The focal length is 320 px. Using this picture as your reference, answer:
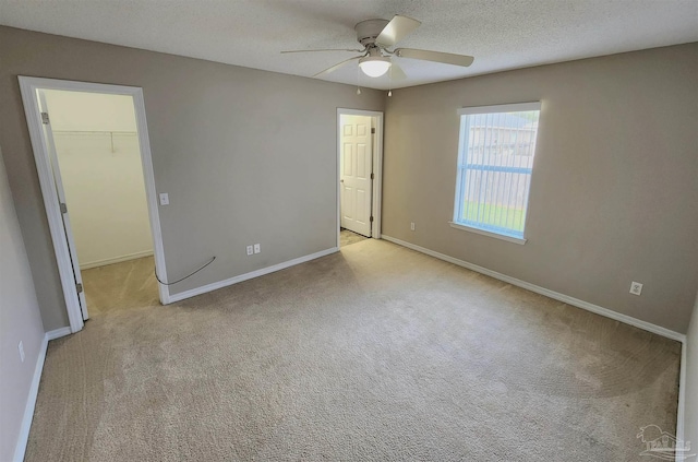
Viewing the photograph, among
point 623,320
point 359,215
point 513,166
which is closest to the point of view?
point 623,320

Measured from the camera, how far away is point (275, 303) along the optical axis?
11.2ft

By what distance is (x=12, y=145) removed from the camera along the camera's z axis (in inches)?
95.8

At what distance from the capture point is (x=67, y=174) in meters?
4.01

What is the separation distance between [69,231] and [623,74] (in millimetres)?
4935

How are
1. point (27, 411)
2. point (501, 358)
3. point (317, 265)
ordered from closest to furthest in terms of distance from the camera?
point (27, 411) < point (501, 358) < point (317, 265)

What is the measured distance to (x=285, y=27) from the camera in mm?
2242

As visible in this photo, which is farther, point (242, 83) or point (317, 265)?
point (317, 265)

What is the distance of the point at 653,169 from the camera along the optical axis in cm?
272

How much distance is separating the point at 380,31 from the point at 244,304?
275 cm

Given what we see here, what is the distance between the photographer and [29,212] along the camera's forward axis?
2574mm

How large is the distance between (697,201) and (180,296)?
4.74 m

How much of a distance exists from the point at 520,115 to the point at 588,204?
1158 mm

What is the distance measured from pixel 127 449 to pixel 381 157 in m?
4.48

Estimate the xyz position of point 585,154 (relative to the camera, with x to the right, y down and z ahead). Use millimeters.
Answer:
(2246, -726, 3086)

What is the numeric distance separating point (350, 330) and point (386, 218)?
2.78 metres

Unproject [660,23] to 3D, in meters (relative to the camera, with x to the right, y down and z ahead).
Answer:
(1.99, -1.32, 2.07)

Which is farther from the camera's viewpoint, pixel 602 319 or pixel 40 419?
pixel 602 319

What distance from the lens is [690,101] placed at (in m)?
2.49

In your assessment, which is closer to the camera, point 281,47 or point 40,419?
point 40,419

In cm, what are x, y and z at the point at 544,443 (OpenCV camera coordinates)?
(111, 121, 185)

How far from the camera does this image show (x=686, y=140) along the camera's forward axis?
2551mm

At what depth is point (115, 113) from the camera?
4266mm
